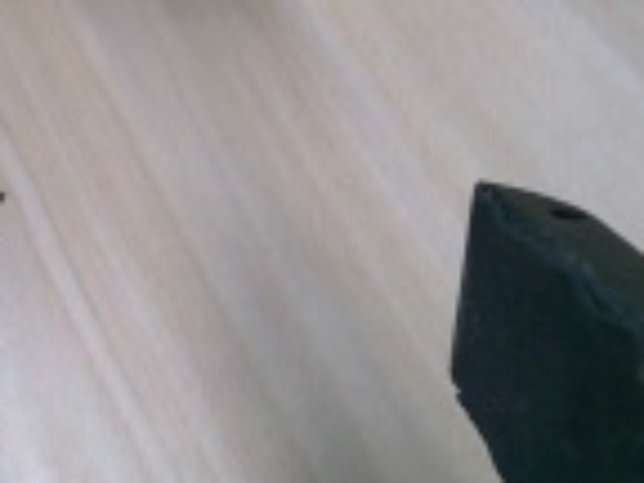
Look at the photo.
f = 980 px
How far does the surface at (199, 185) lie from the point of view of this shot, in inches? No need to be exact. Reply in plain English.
The surface at (199, 185) appears at a camera distance of 7in.

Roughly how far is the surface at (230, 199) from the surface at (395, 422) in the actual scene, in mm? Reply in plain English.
The segment joining the surface at (230, 199) and the surface at (395, 422) has a length of 51mm.

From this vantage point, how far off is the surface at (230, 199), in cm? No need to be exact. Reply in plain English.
In camera coordinates, the surface at (230, 199) has a depth of 18cm.

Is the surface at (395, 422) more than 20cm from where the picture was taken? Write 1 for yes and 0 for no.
0

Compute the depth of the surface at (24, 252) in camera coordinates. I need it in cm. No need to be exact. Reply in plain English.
The estimated depth of the surface at (24, 252) from the camera is 18cm.

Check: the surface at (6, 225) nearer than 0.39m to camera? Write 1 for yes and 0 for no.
1

